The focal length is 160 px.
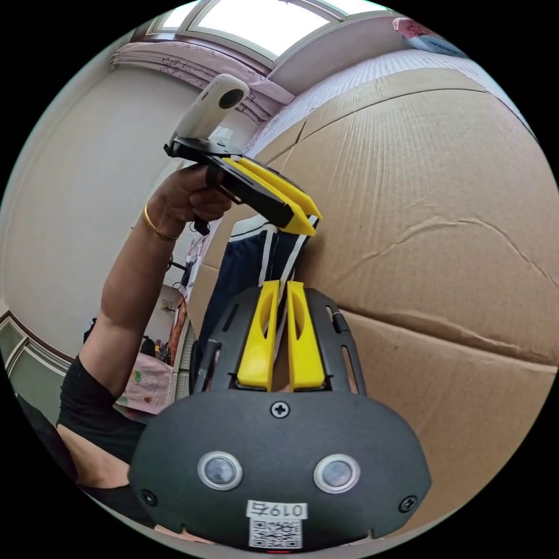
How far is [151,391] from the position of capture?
1.342 m

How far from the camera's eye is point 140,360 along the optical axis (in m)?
1.332

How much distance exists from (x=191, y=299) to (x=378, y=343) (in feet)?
4.043

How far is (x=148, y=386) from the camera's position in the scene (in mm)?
1330

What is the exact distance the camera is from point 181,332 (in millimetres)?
1481

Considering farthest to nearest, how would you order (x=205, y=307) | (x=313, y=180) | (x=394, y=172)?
1. (x=205, y=307)
2. (x=313, y=180)
3. (x=394, y=172)

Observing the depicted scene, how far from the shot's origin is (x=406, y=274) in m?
0.180

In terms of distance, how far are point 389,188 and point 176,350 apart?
2.011m

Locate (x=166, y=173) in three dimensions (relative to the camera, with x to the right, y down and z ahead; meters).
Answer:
(-1.485, -1.451, 1.557)

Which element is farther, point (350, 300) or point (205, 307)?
point (205, 307)

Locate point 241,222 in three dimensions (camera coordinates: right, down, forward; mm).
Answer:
(-130, -213, 539)

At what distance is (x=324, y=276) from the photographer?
0.954ft

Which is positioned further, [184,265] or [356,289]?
[184,265]

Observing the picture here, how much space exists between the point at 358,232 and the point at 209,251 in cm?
107.8

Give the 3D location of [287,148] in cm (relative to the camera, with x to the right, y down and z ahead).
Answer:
(4.5, -73.2, 71.0)

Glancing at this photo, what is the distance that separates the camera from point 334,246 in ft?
0.960

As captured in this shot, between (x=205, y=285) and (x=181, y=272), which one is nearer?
(x=205, y=285)

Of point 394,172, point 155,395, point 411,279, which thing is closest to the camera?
point 411,279

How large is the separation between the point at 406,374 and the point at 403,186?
11.45 inches

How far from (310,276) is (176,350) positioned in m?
1.812

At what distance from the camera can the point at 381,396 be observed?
15.3cm

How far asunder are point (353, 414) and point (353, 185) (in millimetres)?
387

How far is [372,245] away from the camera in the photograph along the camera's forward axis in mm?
232
